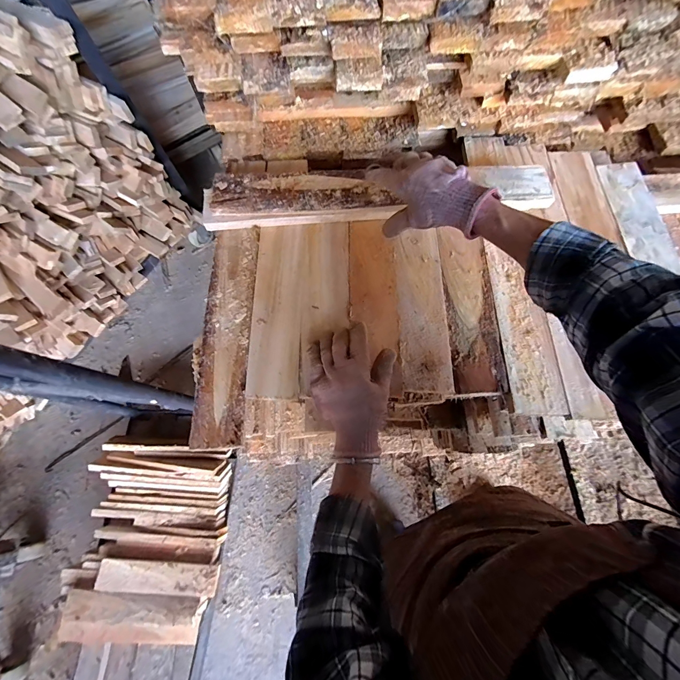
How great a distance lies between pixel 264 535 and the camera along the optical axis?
1.114 metres

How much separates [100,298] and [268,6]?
1010mm

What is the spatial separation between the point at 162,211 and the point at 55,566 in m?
1.276

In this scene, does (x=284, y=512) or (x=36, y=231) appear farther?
(x=284, y=512)

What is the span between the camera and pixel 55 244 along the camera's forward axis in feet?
2.969

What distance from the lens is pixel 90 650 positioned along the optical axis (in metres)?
0.885

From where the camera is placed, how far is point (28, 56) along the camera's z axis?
71.2cm

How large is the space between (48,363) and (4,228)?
72.9 cm

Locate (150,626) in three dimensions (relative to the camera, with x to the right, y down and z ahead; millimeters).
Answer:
(-494, 748, 835)

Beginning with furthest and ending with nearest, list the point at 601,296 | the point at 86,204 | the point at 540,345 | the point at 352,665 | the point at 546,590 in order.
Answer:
1. the point at 86,204
2. the point at 540,345
3. the point at 601,296
4. the point at 352,665
5. the point at 546,590

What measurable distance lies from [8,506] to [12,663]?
46.4 cm

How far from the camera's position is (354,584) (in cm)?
30.6

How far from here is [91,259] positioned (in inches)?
41.34

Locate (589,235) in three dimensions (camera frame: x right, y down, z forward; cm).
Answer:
(24.3, -10.1, 31.1)

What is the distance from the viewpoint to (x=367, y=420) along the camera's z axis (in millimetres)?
382

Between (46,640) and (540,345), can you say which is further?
(46,640)

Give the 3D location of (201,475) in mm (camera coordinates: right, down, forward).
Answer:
(-416, 406, 961)

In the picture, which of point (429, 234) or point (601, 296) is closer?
point (601, 296)

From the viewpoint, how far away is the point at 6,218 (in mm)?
823

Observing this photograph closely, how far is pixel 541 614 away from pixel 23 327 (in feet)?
4.229

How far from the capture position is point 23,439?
3.931 ft

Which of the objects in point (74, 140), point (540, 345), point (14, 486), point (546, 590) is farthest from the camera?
point (14, 486)

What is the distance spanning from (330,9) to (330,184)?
8.28 inches
